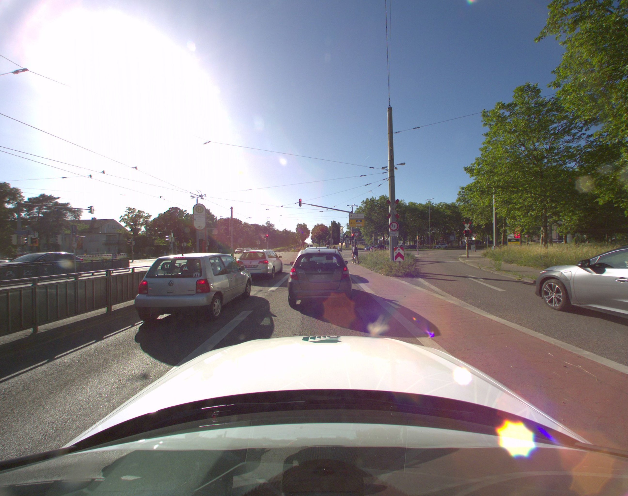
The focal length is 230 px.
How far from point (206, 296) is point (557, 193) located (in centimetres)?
2515

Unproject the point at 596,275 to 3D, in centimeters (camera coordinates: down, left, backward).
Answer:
(58, -563, -476)

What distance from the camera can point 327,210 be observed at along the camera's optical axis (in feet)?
82.9

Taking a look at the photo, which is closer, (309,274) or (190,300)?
(190,300)

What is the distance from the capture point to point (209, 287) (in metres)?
4.92

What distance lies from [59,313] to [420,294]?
881 cm

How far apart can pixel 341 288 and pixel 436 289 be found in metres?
4.45

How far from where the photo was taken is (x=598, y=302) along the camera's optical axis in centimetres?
469

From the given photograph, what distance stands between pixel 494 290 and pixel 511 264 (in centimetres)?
1072

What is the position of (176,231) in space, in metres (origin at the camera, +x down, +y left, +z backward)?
(-4.01, 39.18, -64.71)

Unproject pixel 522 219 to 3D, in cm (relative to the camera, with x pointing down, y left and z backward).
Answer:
(-254, -1915, -2204)

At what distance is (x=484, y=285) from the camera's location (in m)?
9.25

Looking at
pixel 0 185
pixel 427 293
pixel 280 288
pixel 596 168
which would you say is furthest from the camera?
pixel 0 185

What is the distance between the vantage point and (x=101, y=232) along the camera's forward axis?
76.3 metres

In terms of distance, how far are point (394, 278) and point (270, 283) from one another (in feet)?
19.2

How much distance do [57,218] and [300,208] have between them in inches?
2841

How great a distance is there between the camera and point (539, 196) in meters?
19.3

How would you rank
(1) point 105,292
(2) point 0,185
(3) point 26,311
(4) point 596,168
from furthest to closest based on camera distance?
(2) point 0,185
(4) point 596,168
(1) point 105,292
(3) point 26,311

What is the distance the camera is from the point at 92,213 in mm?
27799

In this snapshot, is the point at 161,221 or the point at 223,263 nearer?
the point at 223,263

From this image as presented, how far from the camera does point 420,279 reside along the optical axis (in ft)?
36.1

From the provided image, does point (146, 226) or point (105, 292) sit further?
point (146, 226)

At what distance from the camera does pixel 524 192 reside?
69.7ft
